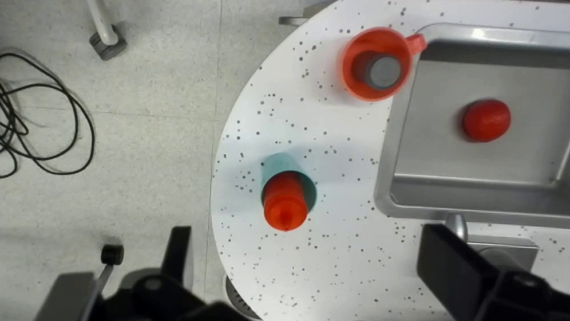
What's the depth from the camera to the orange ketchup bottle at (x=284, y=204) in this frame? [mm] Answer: approximately 309 mm
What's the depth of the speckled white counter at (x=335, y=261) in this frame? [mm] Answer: approximately 456 mm
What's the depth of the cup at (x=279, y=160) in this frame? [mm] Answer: approximately 390 mm
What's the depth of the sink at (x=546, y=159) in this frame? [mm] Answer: approximately 474 mm
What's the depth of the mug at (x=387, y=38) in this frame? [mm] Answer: approximately 333 mm
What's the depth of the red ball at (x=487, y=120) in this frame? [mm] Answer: approximately 433 mm
